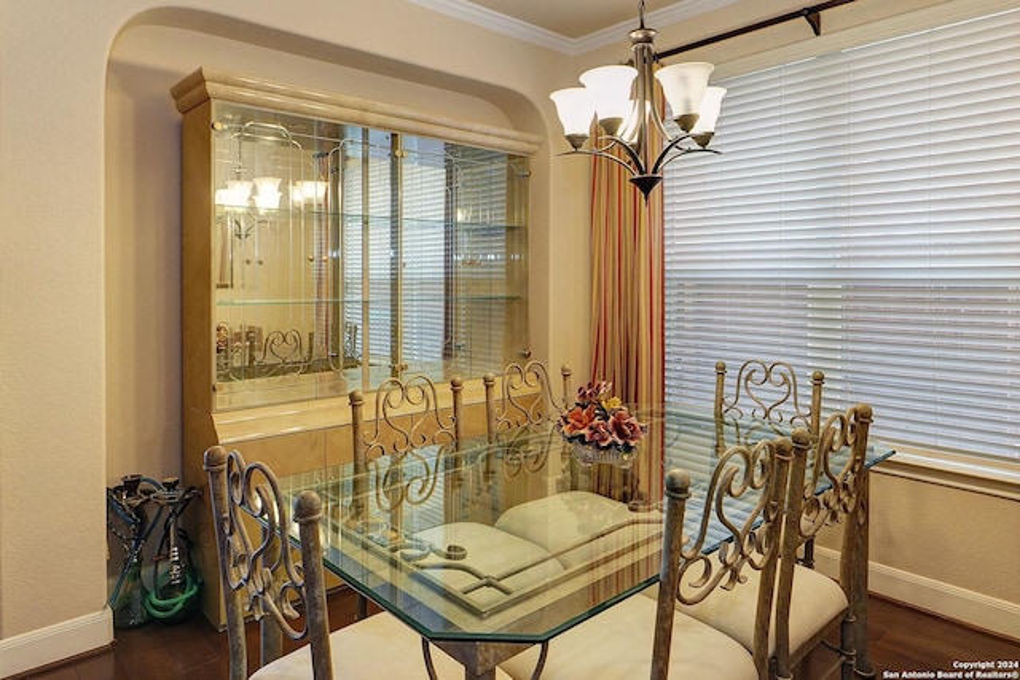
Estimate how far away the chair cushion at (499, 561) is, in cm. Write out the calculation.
Opposite edges: (414, 534), (540, 585)
Actual size ≈ 32.1 cm
Size in the image = √((540 − 414)² + (585 − 534)²) = 136 px
Focal length ≈ 650 px
Depth = focal length × actual size ÷ size in the image = 650 × 32.1 ÷ 136 = 153.4 cm
